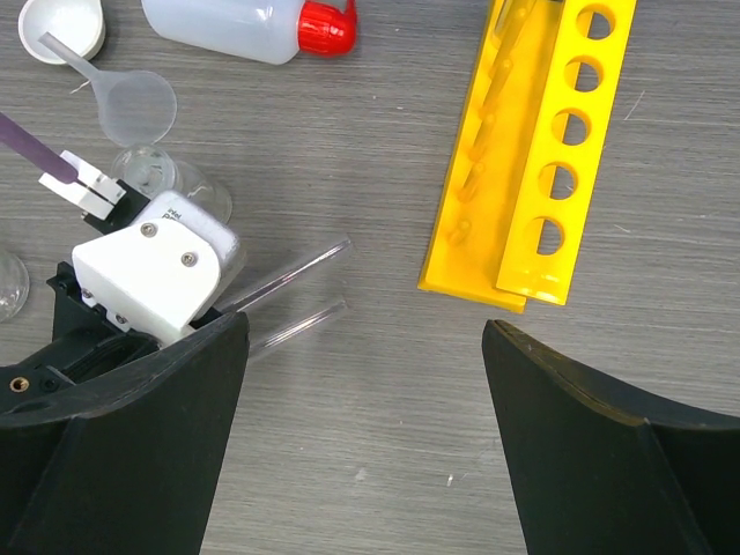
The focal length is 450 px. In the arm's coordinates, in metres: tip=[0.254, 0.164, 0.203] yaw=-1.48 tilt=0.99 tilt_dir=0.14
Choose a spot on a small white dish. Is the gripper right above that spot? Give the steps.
Small white dish: pixel (75, 22)
Where the gripper would land: (387, 329)
Offset right in the picture ≈ -0.241 m
Offset up in the picture ≈ 0.236 m
Picture right, in the arm's axes = (cos(yaw), sin(yaw)) = (cos(-1.48), sin(-1.48)) = (0.091, -0.996)
Picture up, in the arm's axes = (-sin(yaw), cos(yaw)) = (0.996, 0.091)
Move = offset right × picture right + offset up × picture up = -0.241 × (0.091, -0.996) + 0.236 × (0.996, 0.091) = (0.213, 0.262) m
Target = tip + move = (0.254, 0.164) + (0.213, 0.262) = (0.467, 0.426) m
Distance to move = √(0.213² + 0.262²) = 0.338 m
Lined up (within 0.02 m)? 0.338 ≥ 0.02, so no
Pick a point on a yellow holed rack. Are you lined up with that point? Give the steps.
Yellow holed rack: pixel (483, 259)
Where the gripper would land: (387, 329)
Offset right in the picture ≈ 0.070 m
Offset up in the picture ≈ 0.050 m
Picture right, in the arm's axes = (cos(yaw), sin(yaw)) = (cos(-1.48), sin(-1.48)) = (0.091, -0.996)
Picture up, in the arm's axes = (-sin(yaw), cos(yaw)) = (0.996, 0.091)
Move = offset right × picture right + offset up × picture up = 0.070 × (0.091, -0.996) + 0.050 × (0.996, 0.091) = (0.056, -0.065) m
Target = tip + move = (0.254, 0.164) + (0.056, -0.065) = (0.310, 0.099) m
Distance to move = √(0.056² + (-0.065)²) = 0.086 m
Lined up (within 0.02 m)? 0.086 ≥ 0.02, so no
